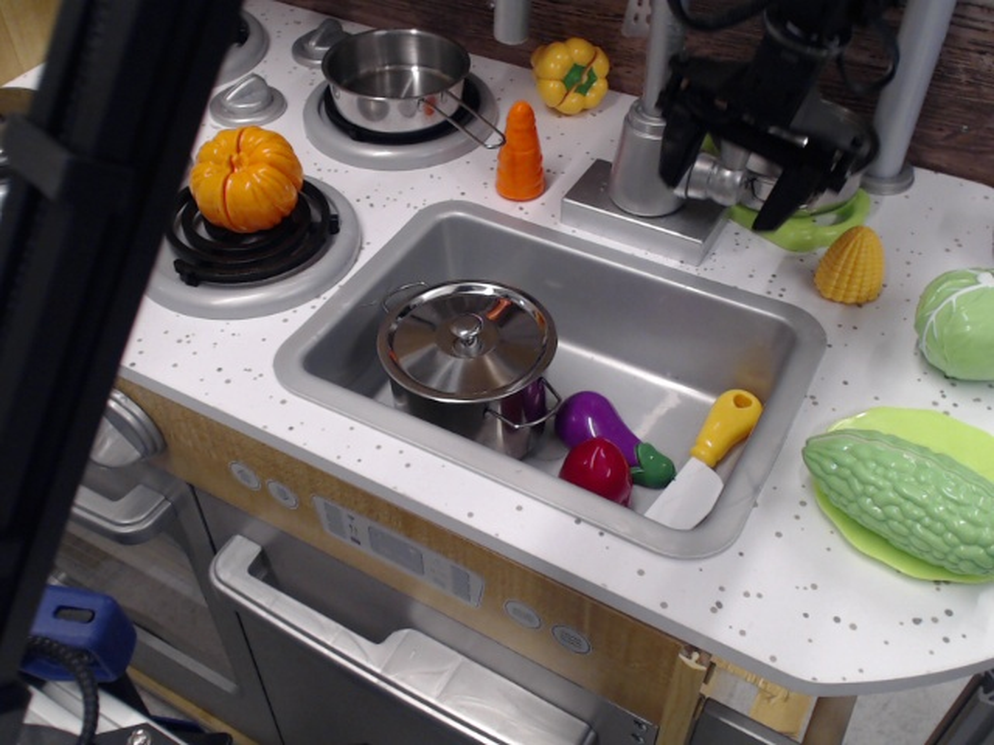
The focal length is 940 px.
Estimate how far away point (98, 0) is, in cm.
15.5
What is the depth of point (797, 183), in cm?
46.3
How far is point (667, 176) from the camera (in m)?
0.50
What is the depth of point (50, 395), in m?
0.17
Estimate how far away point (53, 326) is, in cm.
16.7
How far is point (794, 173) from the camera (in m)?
0.46
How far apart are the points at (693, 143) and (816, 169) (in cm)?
6.9
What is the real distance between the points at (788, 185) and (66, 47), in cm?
37.8
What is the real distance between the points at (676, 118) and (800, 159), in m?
0.06
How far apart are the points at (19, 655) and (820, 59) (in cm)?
37.6
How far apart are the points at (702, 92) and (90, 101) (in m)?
0.37
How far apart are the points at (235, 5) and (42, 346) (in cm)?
6.9
